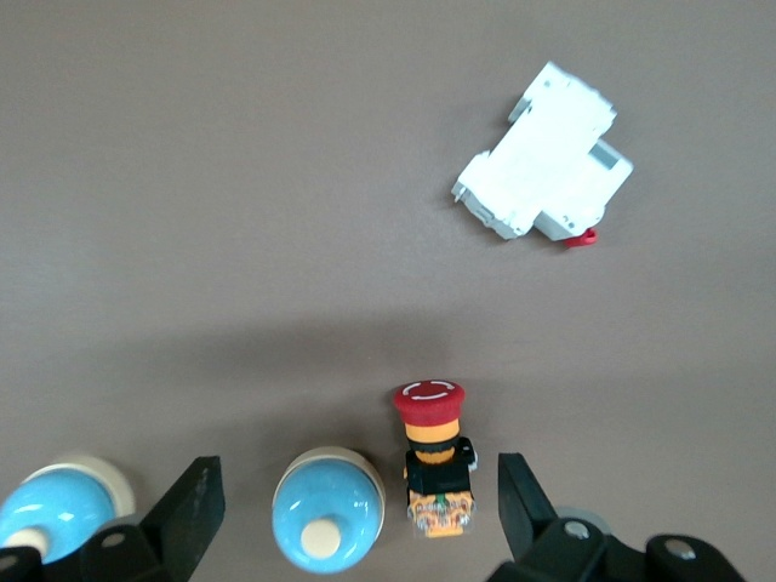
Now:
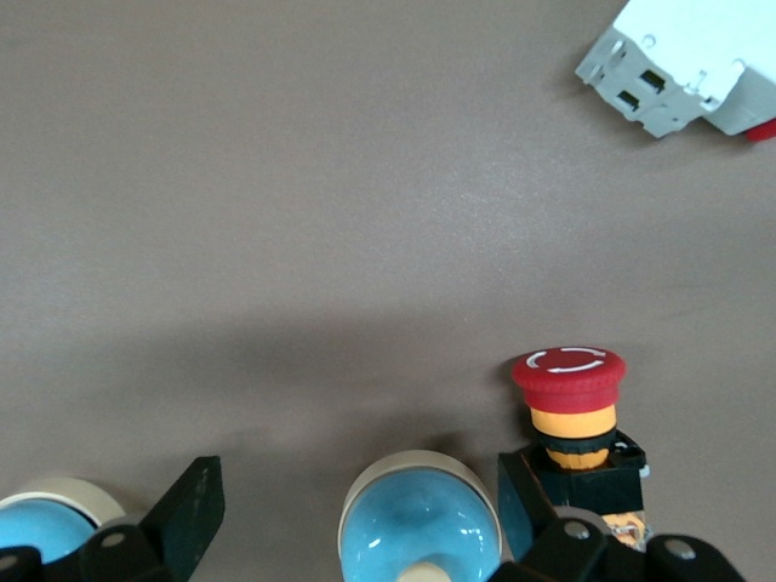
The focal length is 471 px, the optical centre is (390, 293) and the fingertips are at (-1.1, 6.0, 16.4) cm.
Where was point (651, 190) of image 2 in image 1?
[500, 275]
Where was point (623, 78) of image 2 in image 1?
[474, 204]
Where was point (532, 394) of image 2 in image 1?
[404, 413]
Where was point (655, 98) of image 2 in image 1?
[492, 220]
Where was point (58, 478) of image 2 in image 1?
[78, 455]
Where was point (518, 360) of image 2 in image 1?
[399, 389]
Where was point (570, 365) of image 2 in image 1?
[428, 394]
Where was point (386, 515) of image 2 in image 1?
[305, 488]
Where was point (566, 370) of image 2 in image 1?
[424, 398]
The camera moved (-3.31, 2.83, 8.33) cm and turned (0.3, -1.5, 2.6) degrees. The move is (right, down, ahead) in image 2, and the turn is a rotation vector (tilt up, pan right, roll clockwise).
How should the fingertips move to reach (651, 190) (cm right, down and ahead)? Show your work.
Match in image 1: (500, 275)
Lens distortion: small
With the camera's turn undone = (500, 275) rotated by (-0.3, 1.5, -2.6) degrees = (512, 272)
Parallax in x = 512 − 651 = -139 px
Pixels from centre = 512 − 390 = 122 px
Depth = (focal length × move right − pixels from centre × move ahead) ÷ parallax = (471 × (-3.31) − 122 × 8.33) ÷ (-139) = (-1559.01 − 1016.26) ÷ (-139) = -2575.27 ÷ (-139) = 18.5 cm
Right of the camera = (x − centre x) × depth ÷ focal length = (651 − 390) × 18.5 ÷ 471 = 10.3 cm
Down from the camera = (y − centre y) × depth ÷ focal length = (190 − 293) × 18.5 ÷ 471 = -4.0 cm
From the fingertips = (right, down, depth) − fingertips = (10.3, -4.0, 18.5) − (-1.1, 6.0, 16.4) = (11.4, -10.0, 2.1) cm
Would closing now pinch that exact spot? no
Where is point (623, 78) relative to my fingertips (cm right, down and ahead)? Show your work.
Match in image 1: (474, 204)
Lens distortion: small
With the camera's turn undone = (474, 204) rotated by (-0.3, 1.5, -2.6) degrees = (483, 202)
Parallax in x = 483 − 623 = -140 px
Pixels from centre = 483 − 390 = 93 px
Depth = (focal length × move right − pixels from centre × move ahead) ÷ parallax = (471 × (-3.31) − 93 × 8.33) ÷ (-140) = (-1559.01 − 774.69) ÷ (-140) = -2333.7 ÷ (-140) = 16.7 cm
Right of the camera ≈ 8.4 cm
Down from the camera ≈ -7.7 cm
From the fingertips = (right, down, depth) − fingertips = (8.4, -7.7, 16.7) − (-1.1, 6.0, 16.4) = (9.5, -13.7, 0.3) cm
Would closing now pinch that exact spot? no
